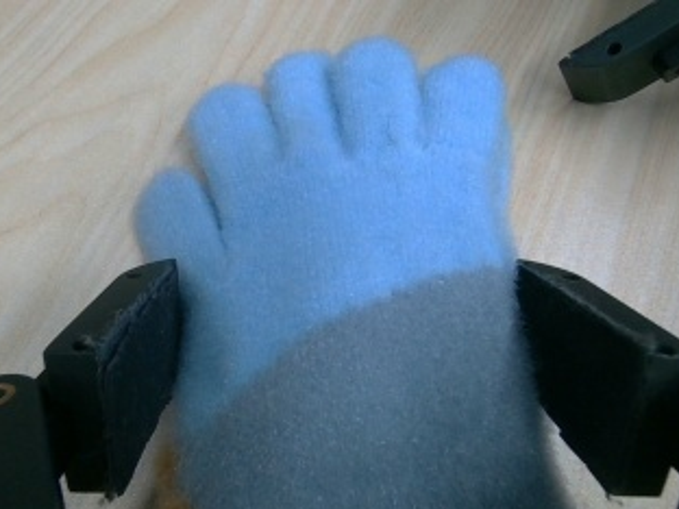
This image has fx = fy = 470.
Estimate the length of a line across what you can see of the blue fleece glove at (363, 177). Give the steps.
Actual size ~ 8.2 cm
Edge pixels: (181, 274), (504, 104)
Size in the image = sqrt((504 - 181)**2 + (274 - 104)**2) = 365 px
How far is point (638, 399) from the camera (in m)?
0.062
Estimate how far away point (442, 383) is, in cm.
7.6
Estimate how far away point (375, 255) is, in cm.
8.6
